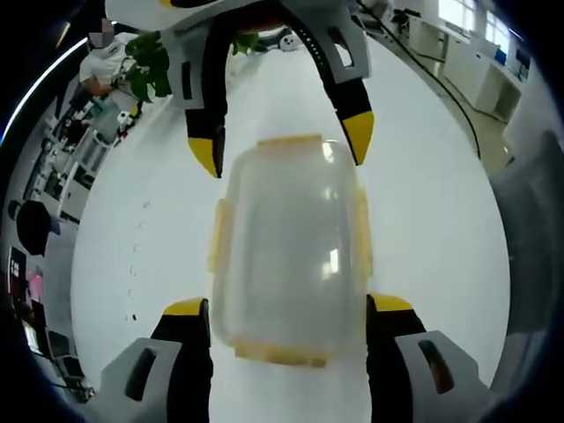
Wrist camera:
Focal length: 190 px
Out of the surface at (258, 91) and the surface at (337, 238), which is closer in?
surface at (337, 238)
Out of the surface at (161, 170) and the surface at (226, 196), which is closer in?
surface at (226, 196)
Out of the surface at (196, 289) and the surface at (322, 358), which is closer in?
surface at (322, 358)
Tell me how far into the scene the surface at (349, 210) sits, measured from the camera. Measure in metres. Just the number.
0.200
